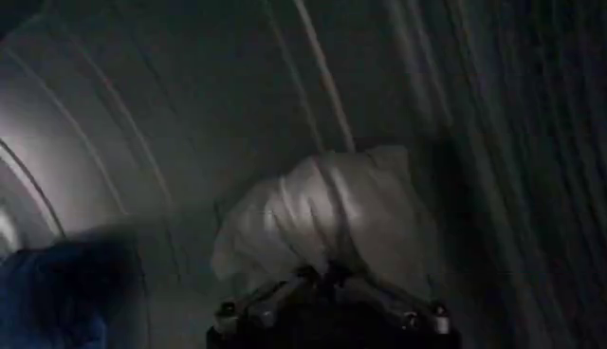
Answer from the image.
- camera to the point at 489,289 distance pls
Answer in metres. Use a full sentence.
- Measured from the camera, the point at 489,289 is 0.231 meters away.
- Estimate depth: the point at 509,318. Answer in metres. Use a full sentence.
- The z-distance from the camera to the point at 509,318 is 0.227 meters.
- depth from camera for the point at 560,279
Answer in metres. Use a full sentence.
- The range from the camera to the point at 560,279 is 0.214 meters.
- what is distance of the point at 534,272 to the camera
Answer in metres. Use a full sentence.
- The depth of the point at 534,272 is 0.220 meters.
